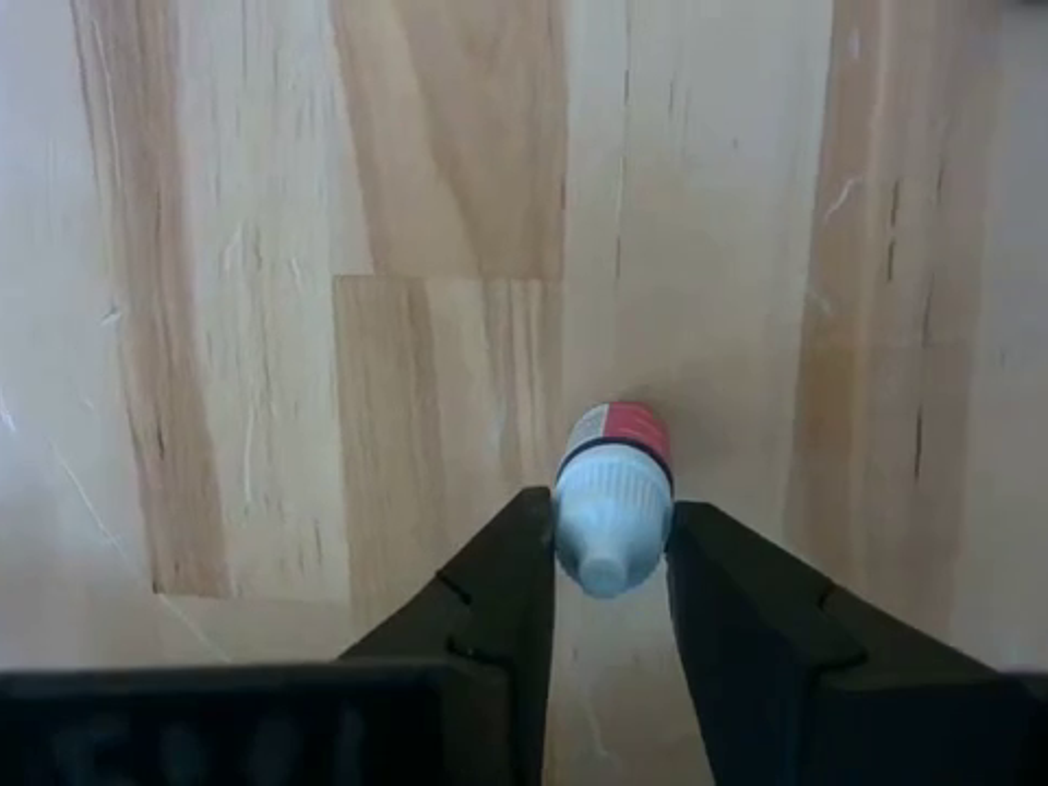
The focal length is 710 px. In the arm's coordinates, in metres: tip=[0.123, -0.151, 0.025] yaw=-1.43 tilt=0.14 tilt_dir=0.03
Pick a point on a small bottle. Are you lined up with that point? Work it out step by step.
Small bottle: pixel (610, 498)
Going straight down, the gripper lands at: (619, 524)
Error right in the image ~ -0.002 m
Error up in the image ~ 0.007 m
Image right, in the arm's axes = (cos(yaw), sin(yaw)) = (cos(-1.43), sin(-1.43)) = (0.140, -0.990)
Image up, in the arm's axes = (-sin(yaw), cos(yaw)) = (0.990, 0.140)
Move = error right * image right + error up * image up = -0.002 * (0.140, -0.990) + 0.007 * (0.990, 0.140) = (0.007, 0.003) m
New position = tip + move = (0.123, -0.151) + (0.007, 0.003) = (0.130, -0.148) m
Length of the move = sqrt(0.007**2 + 0.003**2) = 0.008 m
Lined up (within 0.02 m)? 0.008 < 0.02, so yes
